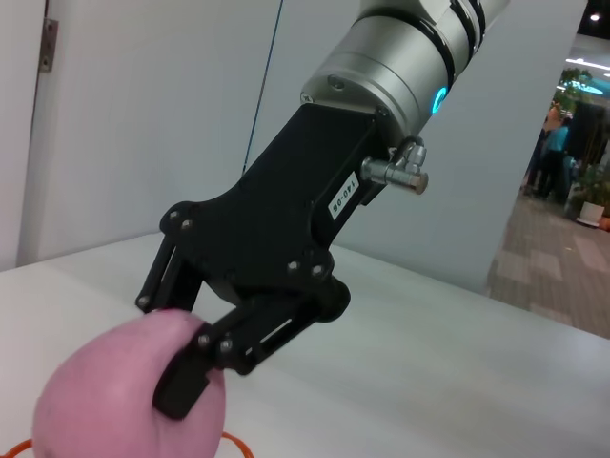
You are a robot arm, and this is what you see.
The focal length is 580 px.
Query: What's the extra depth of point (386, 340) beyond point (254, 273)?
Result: ~38.8 centimeters
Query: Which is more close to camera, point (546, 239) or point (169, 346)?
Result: Point (169, 346)
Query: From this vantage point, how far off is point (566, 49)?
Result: ~77.3 centimeters
